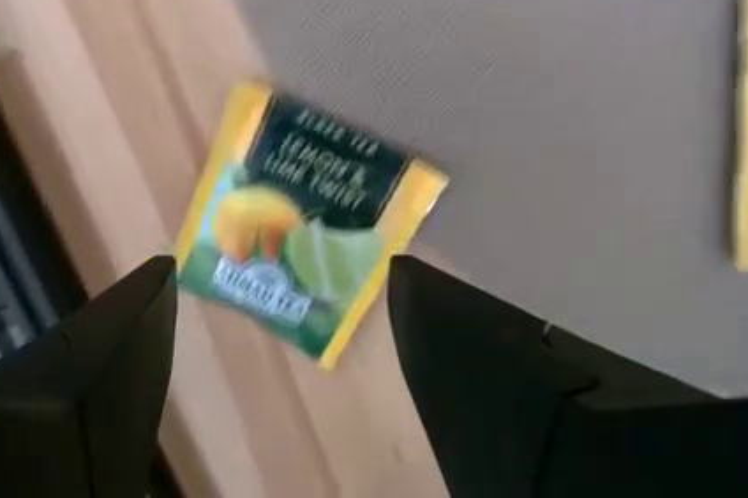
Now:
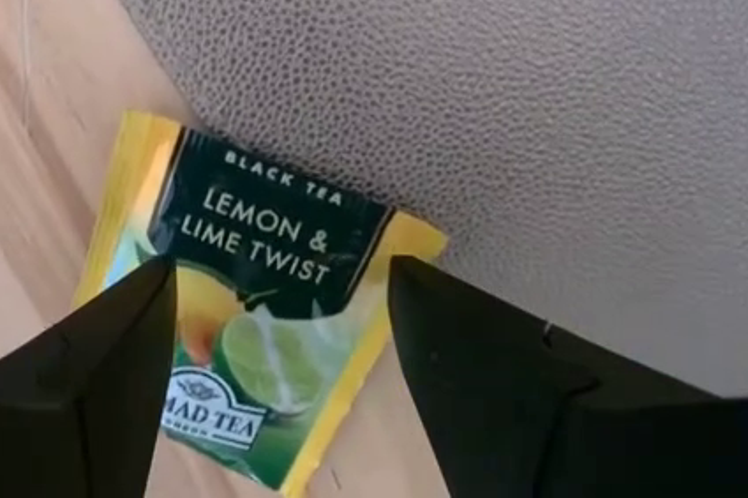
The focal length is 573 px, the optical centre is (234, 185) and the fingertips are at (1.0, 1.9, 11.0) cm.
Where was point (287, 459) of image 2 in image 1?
[325, 337]
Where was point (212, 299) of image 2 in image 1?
[281, 213]
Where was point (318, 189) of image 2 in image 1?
[360, 142]
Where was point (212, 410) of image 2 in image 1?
[275, 294]
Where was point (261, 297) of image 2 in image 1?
[317, 212]
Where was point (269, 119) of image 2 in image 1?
[329, 86]
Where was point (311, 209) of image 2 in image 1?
[355, 155]
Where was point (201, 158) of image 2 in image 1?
[284, 115]
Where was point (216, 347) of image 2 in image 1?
[281, 248]
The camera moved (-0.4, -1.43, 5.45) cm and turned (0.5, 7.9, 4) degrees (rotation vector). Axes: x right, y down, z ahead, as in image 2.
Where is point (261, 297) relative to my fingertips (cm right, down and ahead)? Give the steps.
Same point in image 1: (317, 212)
Lens distortion: small
Corrected for the turn = (317, 212) rotated by (-0.5, -7.9, -4) degrees = (239, 214)
Shift in y = 214 − 297 = -83 px
Pixels from centre = 214 − 185 = 29 px
Depth = (focal length × move down − pixels from centre × move ahead) ÷ shift = (573 × (-1.43) − 29 × 5.45) ÷ (-83) = (-819.39 − 158.05) ÷ (-83) = -977.44 ÷ (-83) = 11.8 cm
Right of the camera = (x − centre x) × depth ÷ focal length = (261 − 234) × 11.8 ÷ 573 = 0.6 cm
Down from the camera = (y − centre y) × depth ÷ focal length = (297 − 185) × 11.8 ÷ 573 = 2.3 cm
Offset = (right, down, depth) − fingertips = (0.6, 2.3, 11.8) − (1.0, 1.9, 11.0) = (-0.4, 0.4, 0.8) cm
Between the fingers? maybe
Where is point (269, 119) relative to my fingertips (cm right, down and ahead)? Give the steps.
Same point in image 1: (329, 86)
Lens distortion: small
Corrected for the turn = (329, 86) rotated by (-0.5, -7.9, -4) degrees = (242, 89)
Shift in y = 89 − 119 = -30 px
Pixels from centre = 89 − 185 = -96 px
Depth = (focal length × move down − pixels from centre × move ahead) ÷ shift = (573 × (-1.43) − (-96) × 5.45) ÷ (-30) = (-819.39 − (-523.2)) ÷ (-30) = -296.19 ÷ (-30) = 9.9 cm
Right of the camera = (x − centre x) × depth ÷ focal length = (269 − 234) × 9.9 ÷ 573 = 0.6 cm
Down from the camera = (y − centre y) × depth ÷ focal length = (119 − 185) × 9.9 ÷ 573 = -1.1 cm
Offset = (right, down, depth) − fingertips = (0.6, -1.1, 9.9) − (1.0, 1.9, 11.0) = (-0.4, -3.0, -1.1) cm
Between the fingers? no
